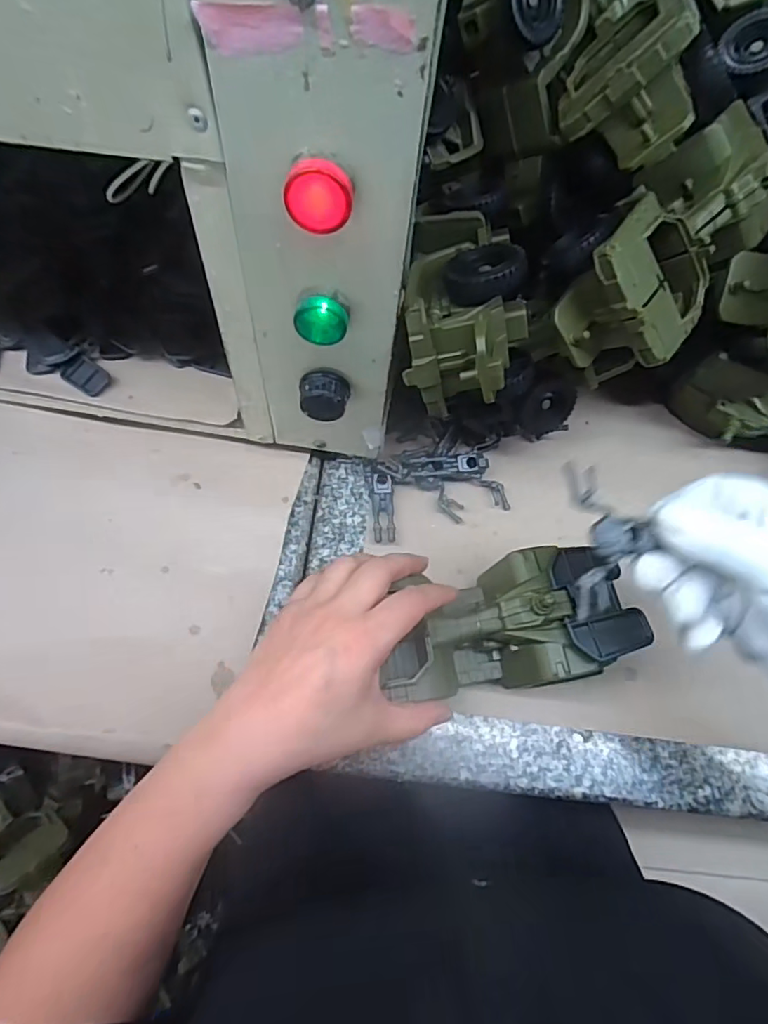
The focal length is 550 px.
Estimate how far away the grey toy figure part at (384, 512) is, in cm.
41.3
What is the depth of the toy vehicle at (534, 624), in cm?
33.5
